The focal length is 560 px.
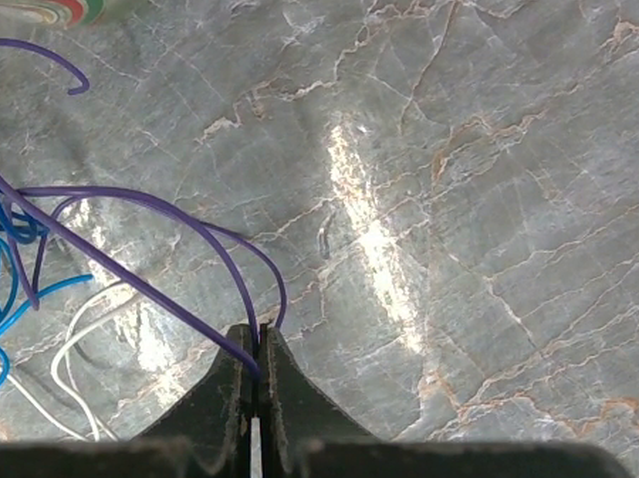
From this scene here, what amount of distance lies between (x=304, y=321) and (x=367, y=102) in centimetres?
8.0

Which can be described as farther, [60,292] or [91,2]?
[60,292]

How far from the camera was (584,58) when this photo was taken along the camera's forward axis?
0.191m

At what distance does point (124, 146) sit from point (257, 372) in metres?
0.111

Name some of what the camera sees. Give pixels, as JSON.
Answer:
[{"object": "purple wire", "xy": [139, 196]}]

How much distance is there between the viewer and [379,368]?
21.1 centimetres

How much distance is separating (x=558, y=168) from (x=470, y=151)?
1.22 inches

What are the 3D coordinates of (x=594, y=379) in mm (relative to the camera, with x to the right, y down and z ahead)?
(104, 54, 218)

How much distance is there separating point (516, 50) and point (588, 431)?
147 mm

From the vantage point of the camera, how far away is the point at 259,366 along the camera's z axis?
4.41 inches

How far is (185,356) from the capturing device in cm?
20.4

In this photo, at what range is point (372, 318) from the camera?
20.6 cm

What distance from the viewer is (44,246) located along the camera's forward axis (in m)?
0.191

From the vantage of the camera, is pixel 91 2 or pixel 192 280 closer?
pixel 91 2

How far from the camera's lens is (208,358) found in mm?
205

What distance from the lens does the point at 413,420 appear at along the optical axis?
0.217 m

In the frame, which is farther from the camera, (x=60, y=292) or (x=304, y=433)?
(x=60, y=292)

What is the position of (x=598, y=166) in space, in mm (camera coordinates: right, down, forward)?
(94, -24, 199)
